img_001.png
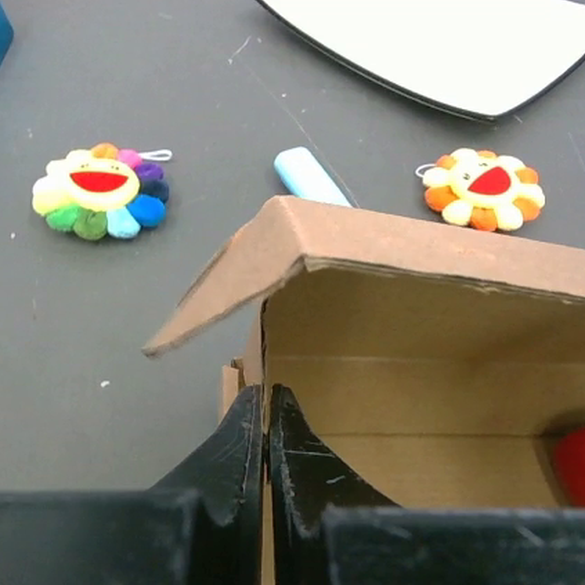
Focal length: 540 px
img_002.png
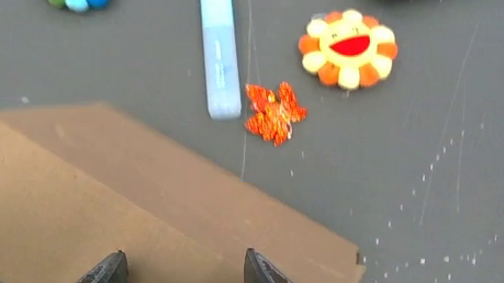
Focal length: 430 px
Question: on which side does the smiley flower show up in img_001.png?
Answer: Left.

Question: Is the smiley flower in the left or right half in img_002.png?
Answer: Right.

